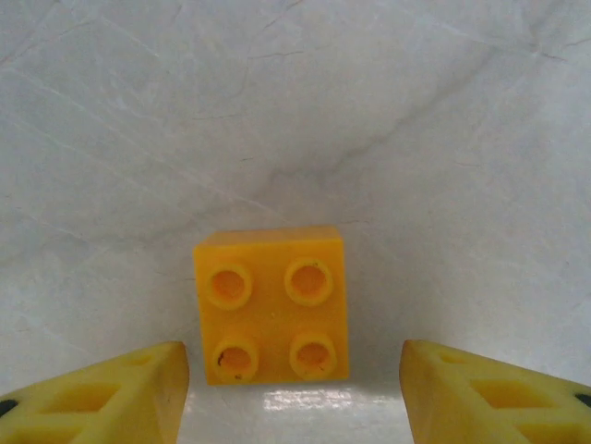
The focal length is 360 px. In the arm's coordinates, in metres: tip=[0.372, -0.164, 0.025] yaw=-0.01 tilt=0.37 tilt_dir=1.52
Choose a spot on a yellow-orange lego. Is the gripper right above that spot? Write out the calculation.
Yellow-orange lego: pixel (271, 305)
Going straight down, the gripper lands at: (293, 360)
Error right in the picture ≈ -0.004 m
Error up in the picture ≈ 0.019 m
Picture right, in the arm's axes = (cos(yaw), sin(yaw)) = (cos(-0.01), sin(-0.01)) = (1.000, -0.010)
Picture up, in the arm's axes = (-sin(yaw), cos(yaw)) = (0.010, 1.000)
Move = error right · picture right + error up · picture up = -0.004 · (1.000, -0.010) + 0.019 · (0.010, 1.000) = (-0.004, 0.019) m
Target = tip + move = (0.372, -0.164) + (-0.004, 0.019) = (0.368, -0.145) m
Distance to move = √((-0.004)² + 0.019²) = 0.019 m
Lined up (within 0.02 m)? 0.019 < 0.02, so yes
